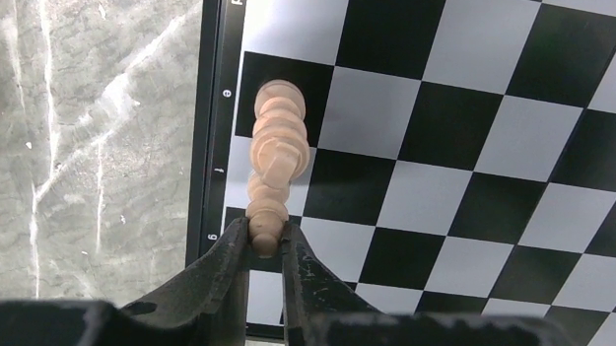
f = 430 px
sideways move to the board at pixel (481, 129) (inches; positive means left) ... -3.1
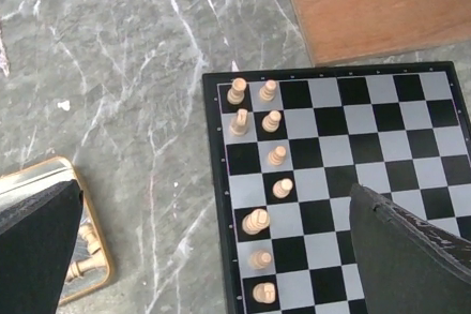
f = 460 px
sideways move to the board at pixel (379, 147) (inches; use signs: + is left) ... -6.1
